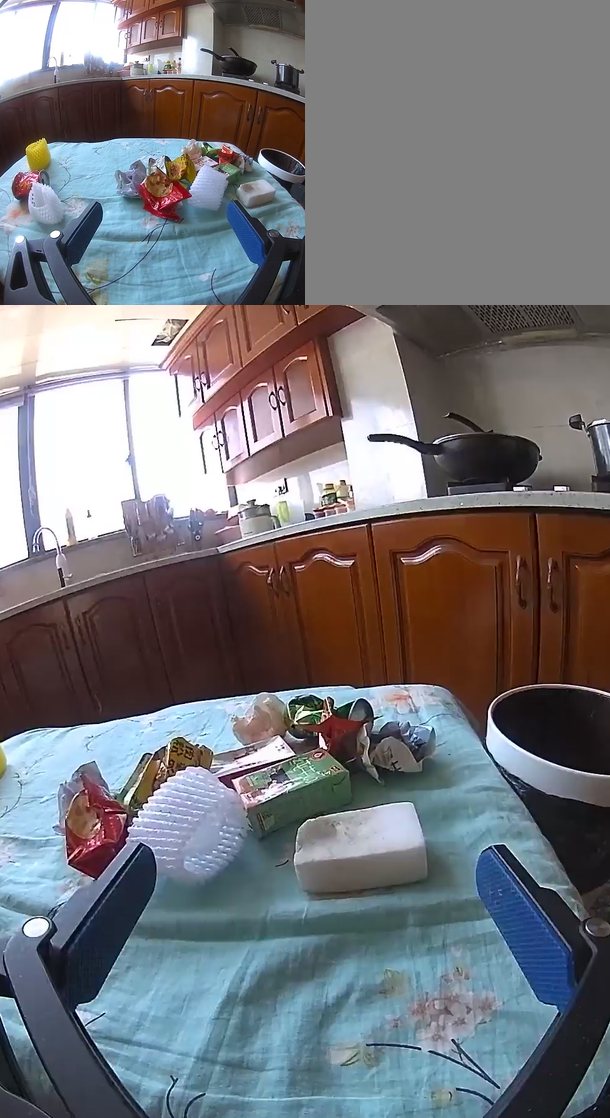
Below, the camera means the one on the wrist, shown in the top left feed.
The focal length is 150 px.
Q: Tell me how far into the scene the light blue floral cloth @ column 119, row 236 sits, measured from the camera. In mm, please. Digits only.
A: 242
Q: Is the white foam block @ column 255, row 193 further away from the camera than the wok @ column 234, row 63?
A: nope
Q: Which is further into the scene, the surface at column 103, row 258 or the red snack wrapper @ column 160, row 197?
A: red snack wrapper @ column 160, row 197
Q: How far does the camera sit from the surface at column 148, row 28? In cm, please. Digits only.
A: 150.6
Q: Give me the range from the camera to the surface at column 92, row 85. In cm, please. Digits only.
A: 137.9
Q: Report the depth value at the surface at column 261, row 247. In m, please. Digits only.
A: 0.055
